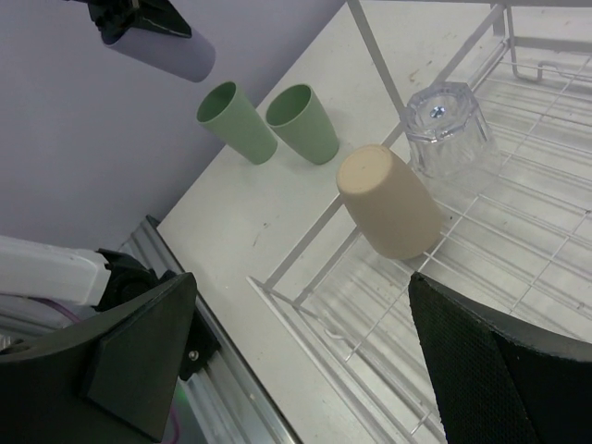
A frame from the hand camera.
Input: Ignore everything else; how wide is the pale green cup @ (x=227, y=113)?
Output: roughly 2.7 inches
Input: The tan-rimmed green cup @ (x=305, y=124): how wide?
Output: Best guess: 2.7 inches.
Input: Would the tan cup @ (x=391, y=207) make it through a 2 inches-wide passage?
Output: no
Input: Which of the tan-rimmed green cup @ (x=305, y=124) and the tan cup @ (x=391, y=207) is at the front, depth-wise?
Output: The tan cup, it seems.
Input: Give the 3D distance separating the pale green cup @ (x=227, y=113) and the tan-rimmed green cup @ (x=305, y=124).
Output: Estimated: 5.3 inches.
